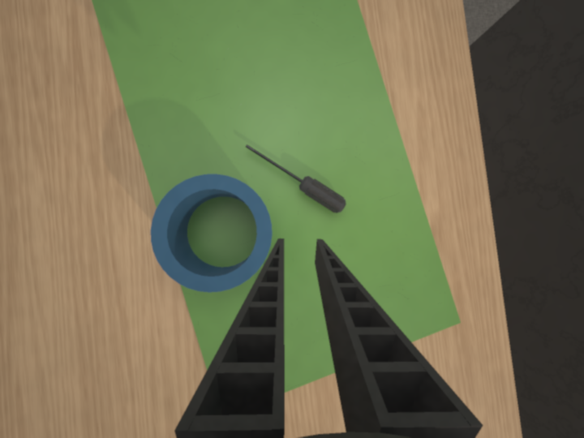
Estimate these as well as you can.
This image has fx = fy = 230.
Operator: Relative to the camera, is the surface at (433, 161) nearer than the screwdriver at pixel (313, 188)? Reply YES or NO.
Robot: NO.
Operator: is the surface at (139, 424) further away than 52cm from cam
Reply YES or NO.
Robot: NO.
